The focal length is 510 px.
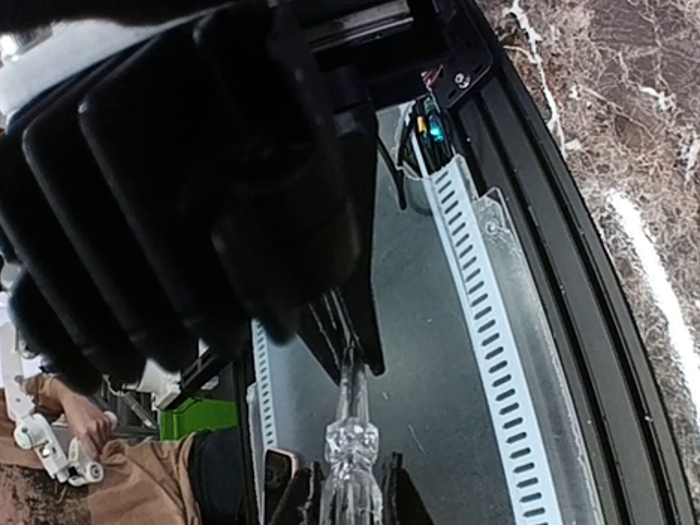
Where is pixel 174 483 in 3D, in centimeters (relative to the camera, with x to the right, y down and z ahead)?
(-33.9, 43.3, 89.6)

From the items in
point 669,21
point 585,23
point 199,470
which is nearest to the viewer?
point 669,21

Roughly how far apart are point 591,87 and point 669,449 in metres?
0.25

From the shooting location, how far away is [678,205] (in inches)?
10.31

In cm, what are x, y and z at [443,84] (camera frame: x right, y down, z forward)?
(8.6, -16.3, 44.6)

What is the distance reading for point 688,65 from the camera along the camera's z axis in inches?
10.20

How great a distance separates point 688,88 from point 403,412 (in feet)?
1.10

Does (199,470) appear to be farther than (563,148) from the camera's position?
Yes

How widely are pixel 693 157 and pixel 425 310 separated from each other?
24.8cm

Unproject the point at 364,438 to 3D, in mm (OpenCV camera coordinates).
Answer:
(3, 38, 107)

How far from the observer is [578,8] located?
1.105 feet

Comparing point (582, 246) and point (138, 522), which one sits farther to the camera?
point (138, 522)

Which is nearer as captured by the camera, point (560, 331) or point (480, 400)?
point (560, 331)

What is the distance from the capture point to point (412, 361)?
434mm

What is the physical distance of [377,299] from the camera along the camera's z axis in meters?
0.49

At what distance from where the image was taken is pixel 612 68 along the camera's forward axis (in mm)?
310

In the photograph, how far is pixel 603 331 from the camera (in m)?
0.29

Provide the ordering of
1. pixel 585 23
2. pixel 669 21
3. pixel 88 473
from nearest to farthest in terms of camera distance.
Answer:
pixel 669 21 → pixel 585 23 → pixel 88 473

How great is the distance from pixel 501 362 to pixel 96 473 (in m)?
0.78

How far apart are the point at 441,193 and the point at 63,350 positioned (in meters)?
0.42

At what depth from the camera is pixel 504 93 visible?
0.39m

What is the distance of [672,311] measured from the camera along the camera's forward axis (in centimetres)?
25.7

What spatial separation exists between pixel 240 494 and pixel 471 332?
68.8 centimetres
